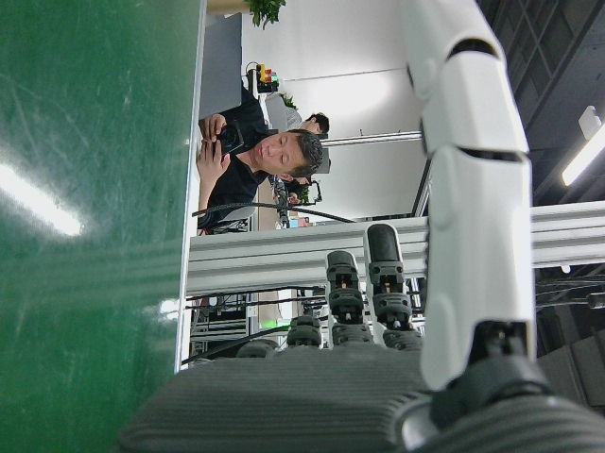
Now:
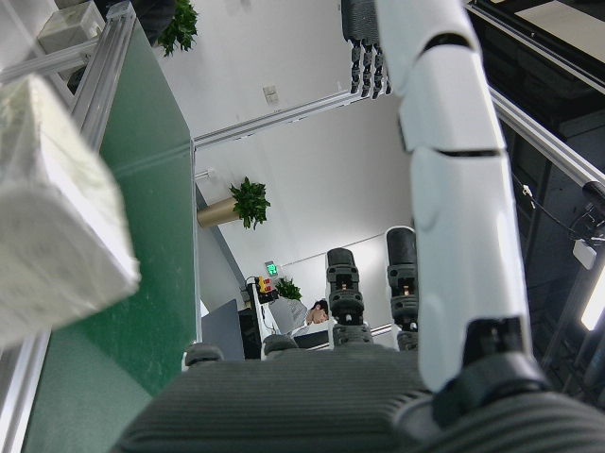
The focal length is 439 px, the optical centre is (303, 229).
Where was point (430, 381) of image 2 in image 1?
on the gripper
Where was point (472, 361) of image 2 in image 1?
on the gripper
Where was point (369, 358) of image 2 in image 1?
on the gripper
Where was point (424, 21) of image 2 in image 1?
moved
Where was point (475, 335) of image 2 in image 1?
on the gripper
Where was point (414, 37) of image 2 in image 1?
moved
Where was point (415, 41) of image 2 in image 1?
moved
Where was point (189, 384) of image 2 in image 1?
on the gripper
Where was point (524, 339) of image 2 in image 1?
on the gripper
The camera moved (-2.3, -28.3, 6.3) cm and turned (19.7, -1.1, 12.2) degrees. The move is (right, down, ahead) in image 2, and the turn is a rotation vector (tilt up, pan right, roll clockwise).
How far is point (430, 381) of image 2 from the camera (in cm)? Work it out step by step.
Same point in image 1: it moves with the camera, so can't triangulate
Depth by eye ≈ 7.5 cm
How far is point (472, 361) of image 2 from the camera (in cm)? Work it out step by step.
Same point in image 1: it moves with the camera, so can't triangulate
Depth by eye ≈ 6.8 cm
